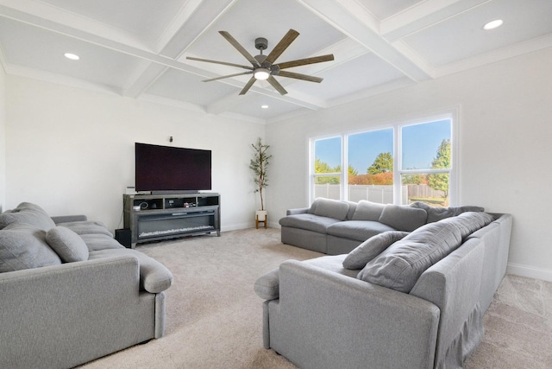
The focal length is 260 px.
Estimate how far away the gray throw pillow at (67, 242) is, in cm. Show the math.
Edges: (53, 227), (82, 261)
Real size ≈ 29.6 cm
Size in the image = √((82 - 53)² + (261 - 227)²) = 45 px
Depth = focal length × real size / size in the image = 260 × 29.6 / 45 = 171.0 cm
